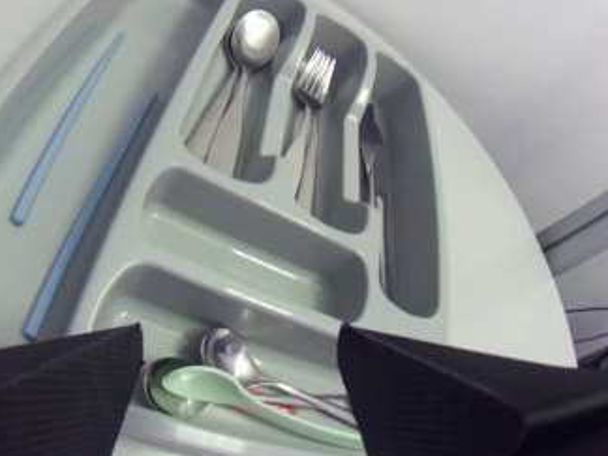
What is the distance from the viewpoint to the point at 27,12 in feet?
0.764

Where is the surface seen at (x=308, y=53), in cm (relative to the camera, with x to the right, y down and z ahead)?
(0.7, -15.9, 36.9)

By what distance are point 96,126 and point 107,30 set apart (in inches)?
3.78

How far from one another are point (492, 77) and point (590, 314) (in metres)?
0.696

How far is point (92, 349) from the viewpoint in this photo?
0.254 feet

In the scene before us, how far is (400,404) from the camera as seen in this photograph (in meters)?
0.080

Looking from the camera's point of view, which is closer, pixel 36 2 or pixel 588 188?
pixel 36 2

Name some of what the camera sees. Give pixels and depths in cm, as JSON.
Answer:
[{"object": "spoon", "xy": [254, 36], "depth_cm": 32.5}]

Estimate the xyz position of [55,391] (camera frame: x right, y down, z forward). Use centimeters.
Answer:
(-4.2, 2.9, 6.1)

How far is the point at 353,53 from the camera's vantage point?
36.7 centimetres

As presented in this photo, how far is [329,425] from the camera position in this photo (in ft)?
0.724

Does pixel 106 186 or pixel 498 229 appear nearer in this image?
pixel 106 186

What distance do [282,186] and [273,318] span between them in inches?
2.73

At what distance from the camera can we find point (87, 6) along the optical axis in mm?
202

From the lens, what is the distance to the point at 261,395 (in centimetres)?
20.2

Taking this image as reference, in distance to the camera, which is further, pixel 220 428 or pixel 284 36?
pixel 284 36

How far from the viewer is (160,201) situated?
0.202m

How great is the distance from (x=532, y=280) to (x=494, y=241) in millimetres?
88
